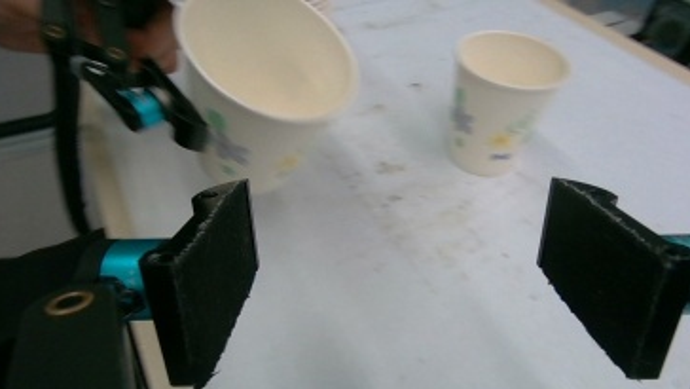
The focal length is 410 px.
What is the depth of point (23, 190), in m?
1.112
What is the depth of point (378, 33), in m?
0.439
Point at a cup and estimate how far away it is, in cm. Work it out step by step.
Position in the image: (512, 71)
Edge pixels: (502, 173), (515, 33)
Apparent span = sqrt((515 - 502)^2 + (173 - 33)^2) = 141 px
Actual span: about 9.7 cm
Distance = focal length * actual span / apparent span = 410 * 9.7 / 141 = 28.2 cm
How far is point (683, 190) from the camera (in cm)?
31.0
